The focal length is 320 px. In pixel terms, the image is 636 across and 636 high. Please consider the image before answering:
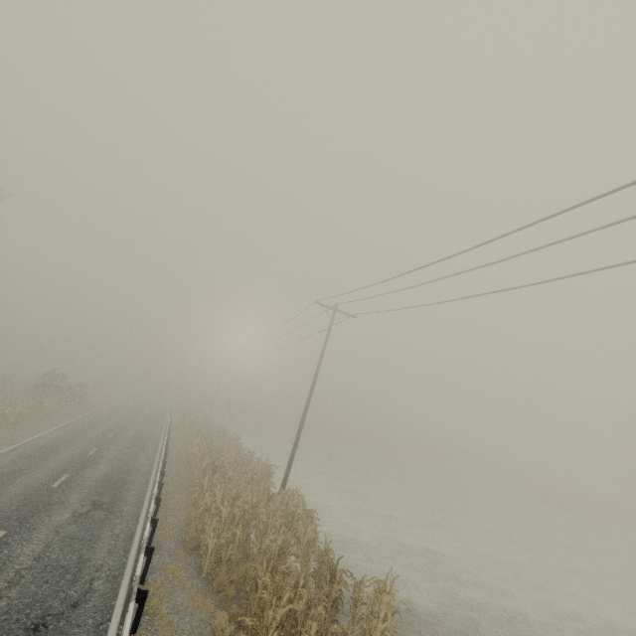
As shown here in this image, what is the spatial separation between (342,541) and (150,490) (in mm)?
9807

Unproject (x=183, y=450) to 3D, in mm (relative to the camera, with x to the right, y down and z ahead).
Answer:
(-11009, 10847, 26000)

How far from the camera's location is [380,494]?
29328 millimetres

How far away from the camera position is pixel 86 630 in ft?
22.2

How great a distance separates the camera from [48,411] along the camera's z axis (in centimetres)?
2803

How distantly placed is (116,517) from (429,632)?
11544 millimetres

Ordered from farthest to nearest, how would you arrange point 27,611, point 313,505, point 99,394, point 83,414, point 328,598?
point 99,394
point 83,414
point 313,505
point 328,598
point 27,611

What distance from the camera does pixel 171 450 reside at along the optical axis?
82.3 ft

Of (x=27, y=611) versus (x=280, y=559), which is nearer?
(x=27, y=611)

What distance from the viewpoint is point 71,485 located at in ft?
44.8

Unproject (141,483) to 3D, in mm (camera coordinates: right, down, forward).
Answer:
(-8892, 8341, 16031)

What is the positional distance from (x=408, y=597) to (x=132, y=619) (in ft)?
31.5

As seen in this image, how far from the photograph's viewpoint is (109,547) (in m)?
9.95

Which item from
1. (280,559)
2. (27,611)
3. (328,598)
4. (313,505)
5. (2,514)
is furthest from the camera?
(313,505)

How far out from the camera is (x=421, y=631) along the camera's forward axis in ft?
33.1

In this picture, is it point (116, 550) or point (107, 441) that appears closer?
point (116, 550)

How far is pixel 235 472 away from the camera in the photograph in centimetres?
1823

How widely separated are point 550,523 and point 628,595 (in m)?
17.0

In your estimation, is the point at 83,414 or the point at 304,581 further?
the point at 83,414
